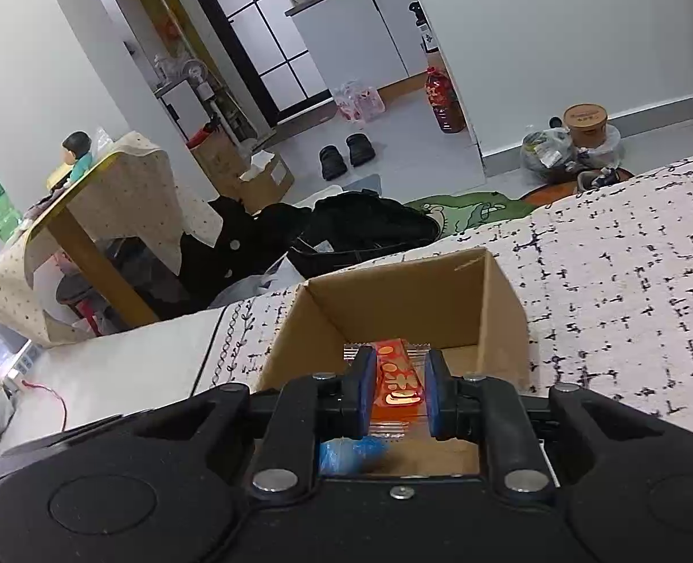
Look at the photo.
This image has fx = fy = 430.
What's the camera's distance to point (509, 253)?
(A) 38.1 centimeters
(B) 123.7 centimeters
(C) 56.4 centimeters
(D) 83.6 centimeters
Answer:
A
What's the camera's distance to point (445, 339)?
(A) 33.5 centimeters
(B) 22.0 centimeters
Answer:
A
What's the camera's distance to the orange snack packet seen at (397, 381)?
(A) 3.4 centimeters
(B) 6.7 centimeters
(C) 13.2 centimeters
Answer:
C
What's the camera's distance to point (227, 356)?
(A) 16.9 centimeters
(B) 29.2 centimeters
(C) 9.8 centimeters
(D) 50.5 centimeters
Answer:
D
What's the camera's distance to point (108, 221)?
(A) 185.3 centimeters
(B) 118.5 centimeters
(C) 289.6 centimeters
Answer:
B
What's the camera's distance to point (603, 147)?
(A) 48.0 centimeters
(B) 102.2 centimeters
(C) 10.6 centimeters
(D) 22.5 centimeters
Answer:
B
